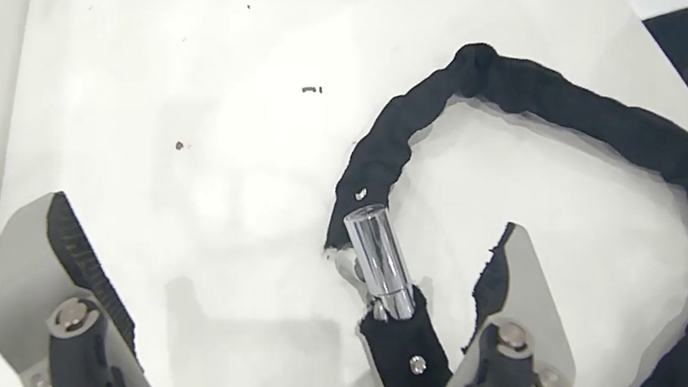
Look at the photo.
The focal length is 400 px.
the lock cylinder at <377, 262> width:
0.7 in.
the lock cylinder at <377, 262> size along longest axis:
1.9 in.
